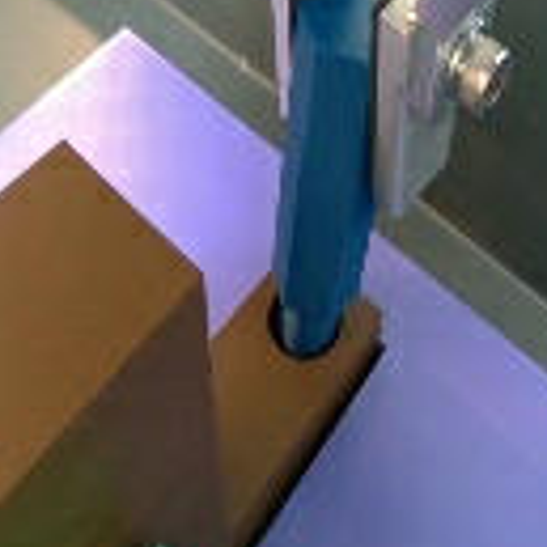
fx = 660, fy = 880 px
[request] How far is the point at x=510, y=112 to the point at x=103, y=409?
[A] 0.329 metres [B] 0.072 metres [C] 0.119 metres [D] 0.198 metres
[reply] D
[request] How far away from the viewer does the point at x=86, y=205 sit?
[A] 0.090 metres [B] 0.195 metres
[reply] A
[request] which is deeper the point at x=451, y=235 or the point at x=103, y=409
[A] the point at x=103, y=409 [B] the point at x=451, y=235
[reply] B
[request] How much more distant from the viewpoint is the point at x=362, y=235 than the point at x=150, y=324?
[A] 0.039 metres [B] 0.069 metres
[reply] B
